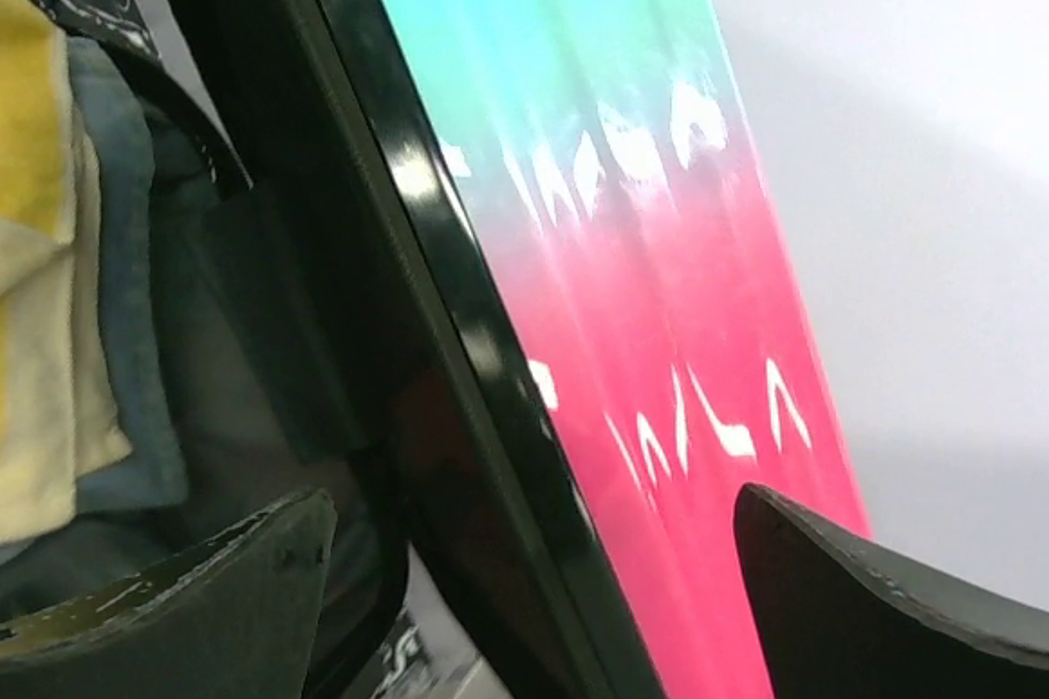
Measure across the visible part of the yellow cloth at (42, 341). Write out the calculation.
True span ≈ 23.6 cm
Edges: (42, 15), (42, 531)
Span in pixels = 531 - 15 = 516 px
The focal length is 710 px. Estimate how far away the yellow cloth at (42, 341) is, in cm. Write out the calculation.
Distance = focal length · true span / span in pixels = 710 · 23.6 / 516 = 32.5 cm
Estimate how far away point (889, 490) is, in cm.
59.2
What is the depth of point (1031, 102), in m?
0.544
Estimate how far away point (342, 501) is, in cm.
53.4
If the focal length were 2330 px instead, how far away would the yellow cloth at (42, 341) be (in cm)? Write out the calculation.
Distance = focal length · true span / span in pixels = 2330 · 23.6 / 516 = 106.6 cm
